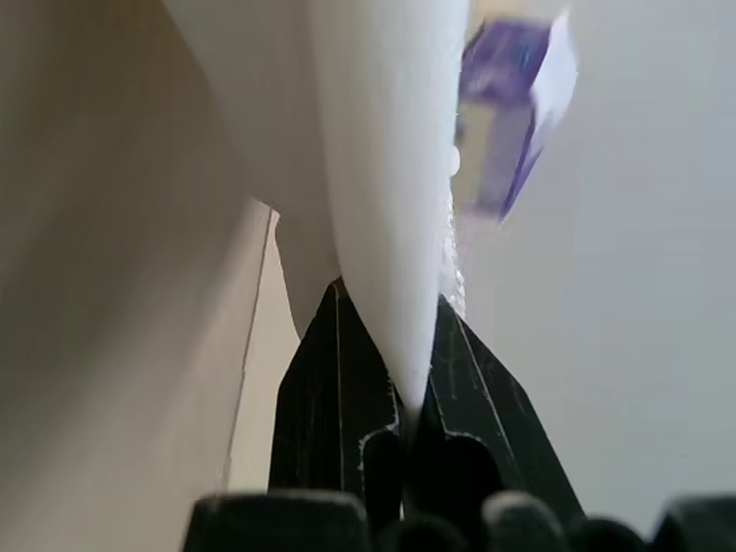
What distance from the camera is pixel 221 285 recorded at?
0.148m

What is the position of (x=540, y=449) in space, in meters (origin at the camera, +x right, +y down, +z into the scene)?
(0.019, 0.020, 0.061)

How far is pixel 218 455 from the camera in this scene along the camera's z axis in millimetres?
185

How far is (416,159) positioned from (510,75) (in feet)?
0.867

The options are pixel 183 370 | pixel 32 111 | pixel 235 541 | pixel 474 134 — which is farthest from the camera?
pixel 474 134

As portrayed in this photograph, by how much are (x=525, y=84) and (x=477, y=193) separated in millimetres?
79

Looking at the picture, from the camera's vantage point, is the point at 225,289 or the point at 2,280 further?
the point at 225,289

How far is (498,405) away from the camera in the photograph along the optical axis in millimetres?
63

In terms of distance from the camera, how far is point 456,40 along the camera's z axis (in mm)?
82

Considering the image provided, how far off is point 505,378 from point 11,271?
0.081m

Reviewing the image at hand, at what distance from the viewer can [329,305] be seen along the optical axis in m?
0.077

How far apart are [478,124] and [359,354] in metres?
0.278

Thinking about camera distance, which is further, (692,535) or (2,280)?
(2,280)

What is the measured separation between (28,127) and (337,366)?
63 mm

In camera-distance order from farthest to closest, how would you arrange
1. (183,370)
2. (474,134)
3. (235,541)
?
1. (474,134)
2. (183,370)
3. (235,541)

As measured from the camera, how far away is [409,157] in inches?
3.17

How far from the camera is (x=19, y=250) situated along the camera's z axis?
0.086 meters

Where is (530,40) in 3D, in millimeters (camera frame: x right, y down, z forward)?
(102, -148, 331)

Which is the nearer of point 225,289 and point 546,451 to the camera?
point 546,451

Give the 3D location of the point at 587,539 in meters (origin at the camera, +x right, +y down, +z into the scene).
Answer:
(0.021, 0.026, 0.053)

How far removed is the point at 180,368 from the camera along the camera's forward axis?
0.143 meters

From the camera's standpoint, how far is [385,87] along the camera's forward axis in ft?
0.262

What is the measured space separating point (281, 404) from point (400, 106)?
0.155ft
